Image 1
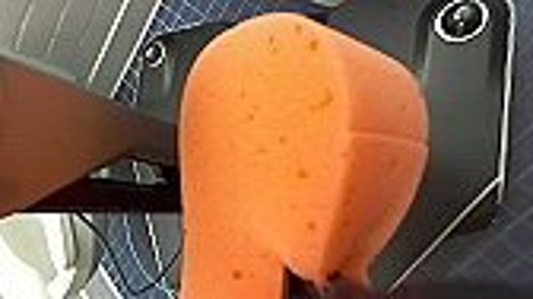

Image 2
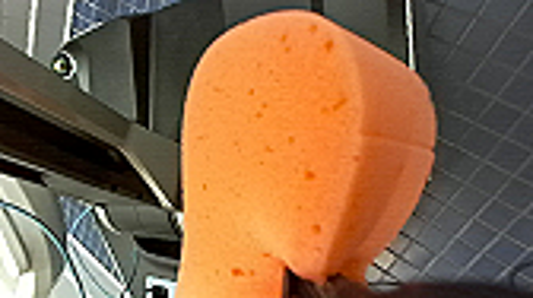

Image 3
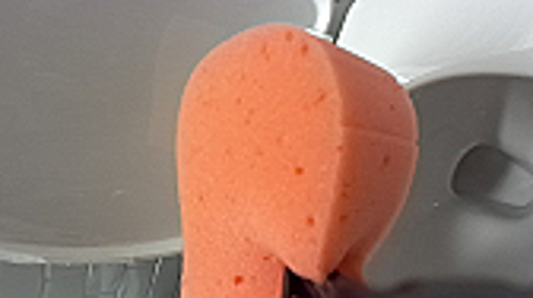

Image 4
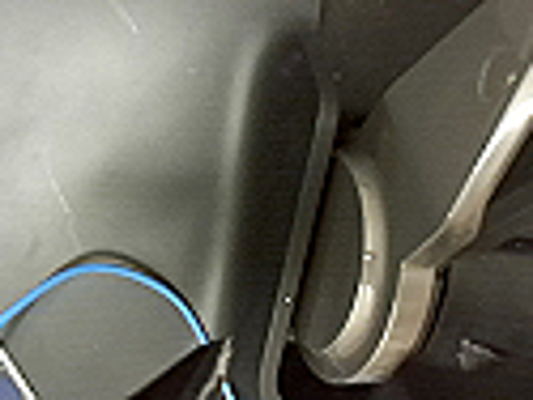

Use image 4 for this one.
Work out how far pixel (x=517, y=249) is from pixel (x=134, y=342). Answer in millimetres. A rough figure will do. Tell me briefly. Best guess: 198 millimetres.
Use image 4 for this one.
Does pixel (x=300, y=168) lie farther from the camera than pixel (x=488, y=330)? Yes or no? yes
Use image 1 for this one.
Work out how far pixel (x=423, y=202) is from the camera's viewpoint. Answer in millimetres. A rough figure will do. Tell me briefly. Close to 354 millimetres.
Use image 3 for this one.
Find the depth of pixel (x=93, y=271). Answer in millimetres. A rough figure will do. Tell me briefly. 654 millimetres, roughly.
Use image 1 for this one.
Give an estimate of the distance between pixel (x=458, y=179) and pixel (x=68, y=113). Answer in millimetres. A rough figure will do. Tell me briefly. roughly 403 millimetres
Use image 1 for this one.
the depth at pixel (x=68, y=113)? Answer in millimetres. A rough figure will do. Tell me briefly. It's roughly 158 millimetres from the lens.
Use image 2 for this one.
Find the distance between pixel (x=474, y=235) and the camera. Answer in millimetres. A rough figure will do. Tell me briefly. Estimated at 557 millimetres.
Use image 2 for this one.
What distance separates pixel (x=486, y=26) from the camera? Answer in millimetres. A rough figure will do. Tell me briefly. 480 millimetres from the camera.
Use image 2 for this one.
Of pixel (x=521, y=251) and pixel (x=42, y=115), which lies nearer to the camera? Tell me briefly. The closer one is pixel (x=42, y=115).
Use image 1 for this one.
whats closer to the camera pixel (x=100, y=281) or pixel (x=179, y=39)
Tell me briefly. Pixel (x=179, y=39) sits closer.
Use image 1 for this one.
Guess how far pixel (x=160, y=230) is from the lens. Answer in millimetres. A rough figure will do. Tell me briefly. The camera is 541 millimetres from pixel (x=160, y=230).
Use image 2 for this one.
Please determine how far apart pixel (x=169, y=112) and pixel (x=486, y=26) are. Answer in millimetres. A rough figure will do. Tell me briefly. Estimated: 574 millimetres.
